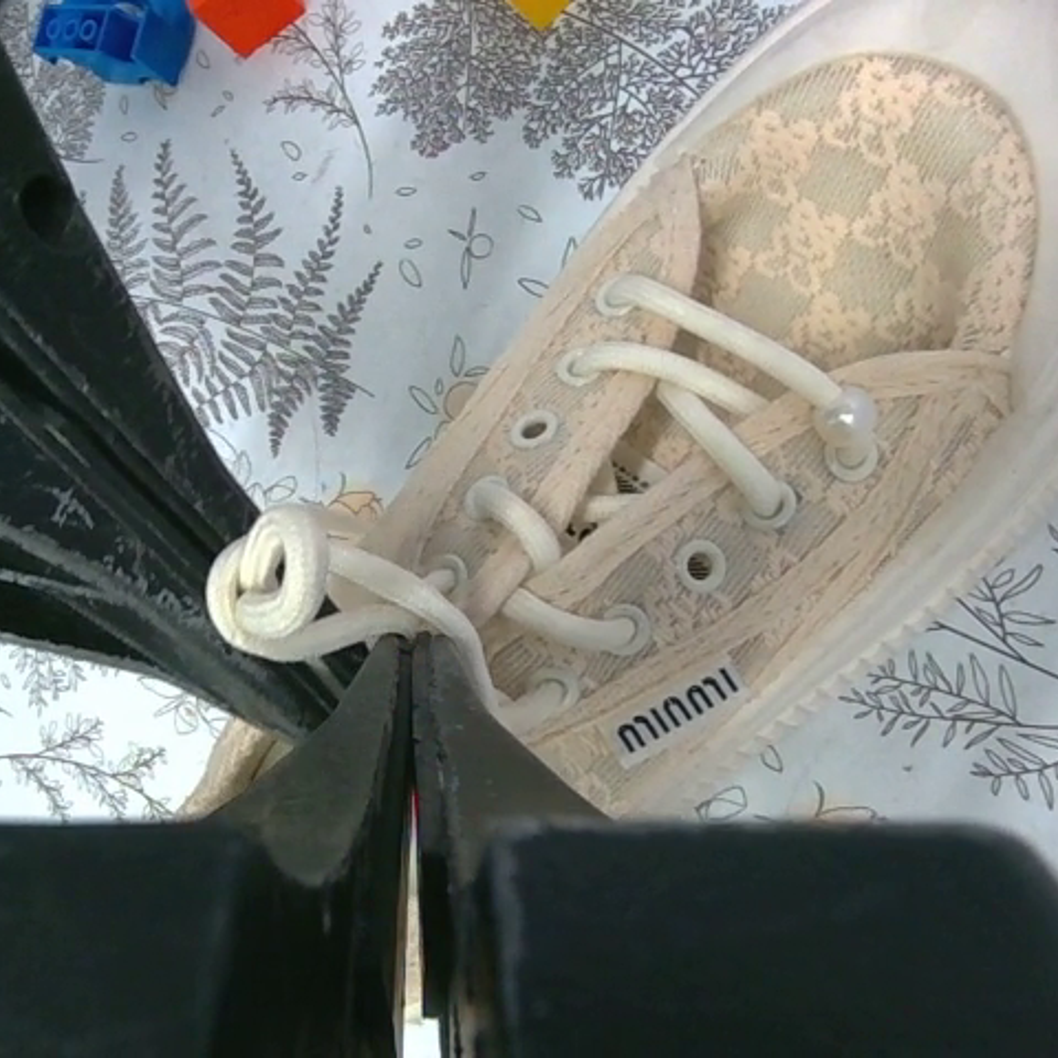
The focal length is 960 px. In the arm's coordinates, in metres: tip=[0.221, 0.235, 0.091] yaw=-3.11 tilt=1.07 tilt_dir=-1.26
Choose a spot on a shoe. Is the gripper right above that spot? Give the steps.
Shoe: pixel (783, 417)
Going straight down, the gripper lands at: (413, 656)
Error right in the picture ~ 0.053 m
Error up in the picture ~ 0.038 m
Picture right, in the arm's axes = (cos(yaw), sin(yaw)) = (cos(-3.11), sin(-3.11)) = (-1.000, -0.032)
Picture up, in the arm's axes = (-sin(yaw), cos(yaw)) = (0.032, -1.000)
Move = error right * picture right + error up * picture up = 0.053 * (-1.000, -0.032) + 0.038 * (0.032, -1.000) = (-0.052, -0.040) m
Target = tip + move = (0.221, 0.235) + (-0.052, -0.040) = (0.169, 0.195) m
Distance to move = sqrt((-0.052)**2 + (-0.040)**2) = 0.066 m
Lined up (within 0.02 m)? 0.066 >= 0.02, so no
